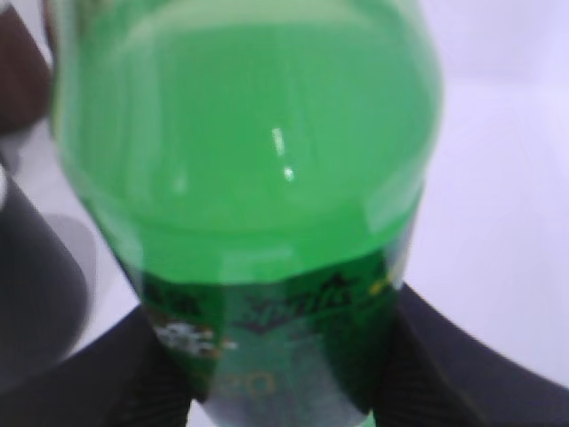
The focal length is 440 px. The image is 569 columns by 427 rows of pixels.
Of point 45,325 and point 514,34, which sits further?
point 514,34

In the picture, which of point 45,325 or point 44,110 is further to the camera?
point 44,110

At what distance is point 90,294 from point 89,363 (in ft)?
0.566

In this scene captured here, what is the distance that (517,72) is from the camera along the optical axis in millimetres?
352

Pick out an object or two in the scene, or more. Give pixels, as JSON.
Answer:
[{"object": "bottle", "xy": [259, 178]}]

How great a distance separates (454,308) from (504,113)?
182 millimetres

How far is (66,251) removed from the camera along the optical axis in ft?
0.704

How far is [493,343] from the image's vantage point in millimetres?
208

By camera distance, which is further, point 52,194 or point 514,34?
point 514,34

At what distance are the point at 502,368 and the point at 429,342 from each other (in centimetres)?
1.2

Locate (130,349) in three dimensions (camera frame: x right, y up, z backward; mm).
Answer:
(-27, -26, -75)

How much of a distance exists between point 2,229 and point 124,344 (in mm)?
118

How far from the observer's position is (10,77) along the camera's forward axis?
12.04 inches

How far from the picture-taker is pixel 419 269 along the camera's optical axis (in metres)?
0.236

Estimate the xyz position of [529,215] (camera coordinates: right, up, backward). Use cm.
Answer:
(14.4, -1.1, -26.2)

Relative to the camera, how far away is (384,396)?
3.59 inches

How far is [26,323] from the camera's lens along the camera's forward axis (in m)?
0.181

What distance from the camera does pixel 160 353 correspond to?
3.05 inches
